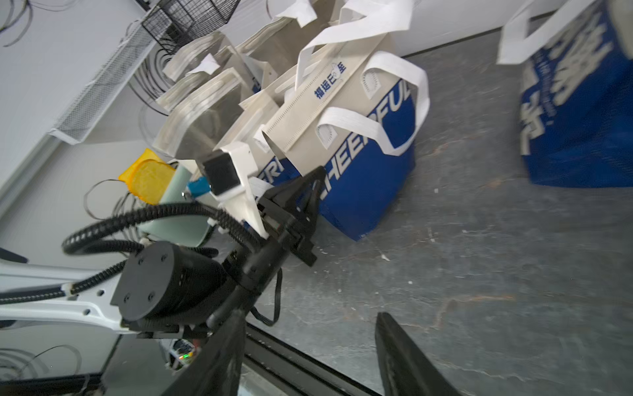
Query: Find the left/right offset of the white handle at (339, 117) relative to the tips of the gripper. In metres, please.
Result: right by 0.031 m
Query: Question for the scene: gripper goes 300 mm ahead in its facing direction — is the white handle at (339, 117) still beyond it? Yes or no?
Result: no
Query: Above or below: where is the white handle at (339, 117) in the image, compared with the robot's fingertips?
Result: above
